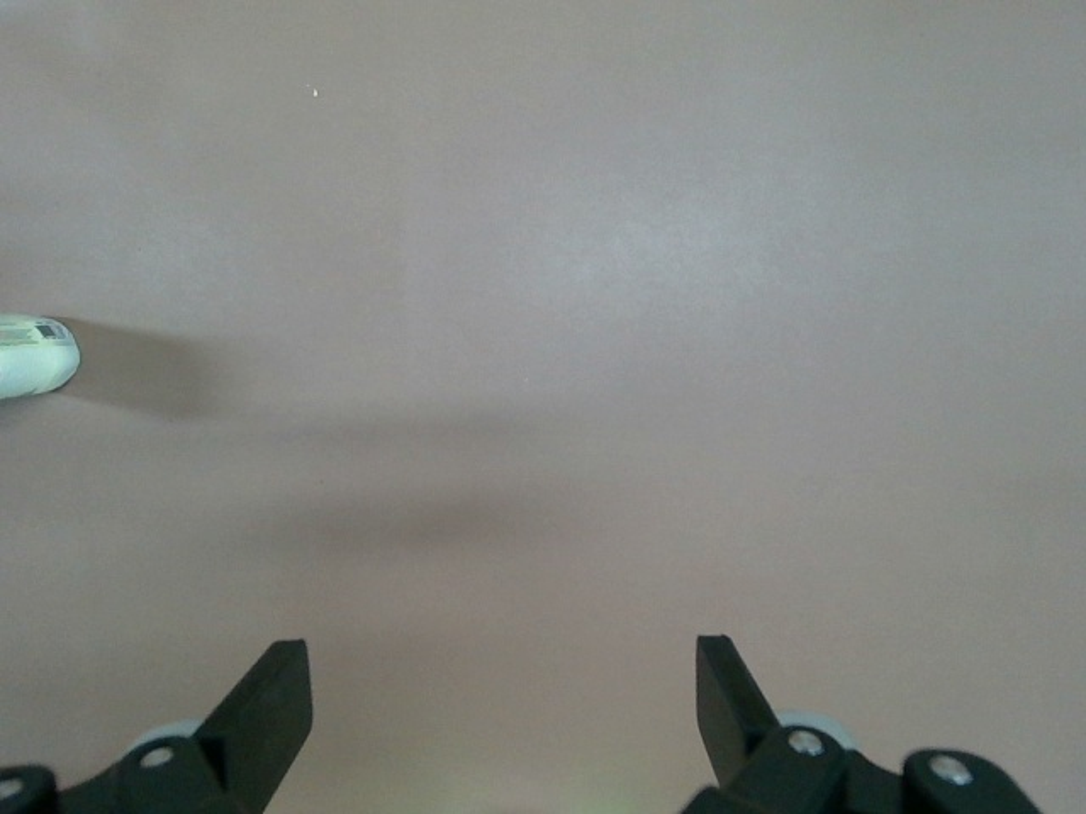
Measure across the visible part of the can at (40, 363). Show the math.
Actual size ≈ 7.0 cm
Opposite edges: (40, 317), (40, 394)
Apparent size = 394 - 317 = 77 px
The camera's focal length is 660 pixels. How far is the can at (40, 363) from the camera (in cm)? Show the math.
Depth = focal length * actual size / apparent size = 660 * 7.0 / 77 = 60.0 cm
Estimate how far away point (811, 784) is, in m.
0.095
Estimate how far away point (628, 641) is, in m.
0.670
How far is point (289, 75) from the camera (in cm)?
59.1
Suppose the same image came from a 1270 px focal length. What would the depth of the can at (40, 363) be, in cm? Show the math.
Depth = focal length * actual size / apparent size = 1270 * 7.0 / 77 = 115.5 cm
